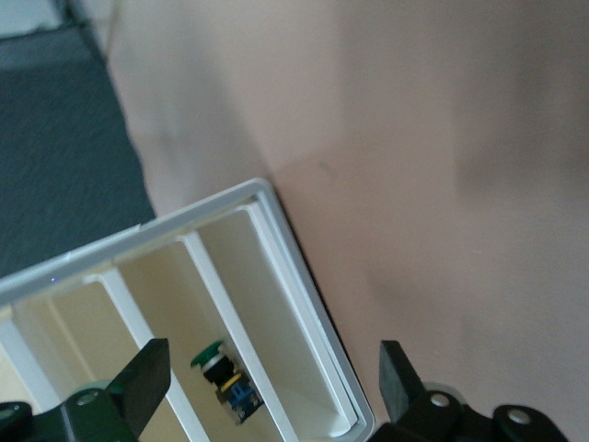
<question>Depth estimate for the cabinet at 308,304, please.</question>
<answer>About 34.7 centimetres</answer>
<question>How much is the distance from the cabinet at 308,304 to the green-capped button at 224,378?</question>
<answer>About 11.5 centimetres</answer>
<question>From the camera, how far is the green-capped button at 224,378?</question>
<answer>About 35.9 centimetres</answer>
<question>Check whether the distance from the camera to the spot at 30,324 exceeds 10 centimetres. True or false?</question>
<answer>True</answer>
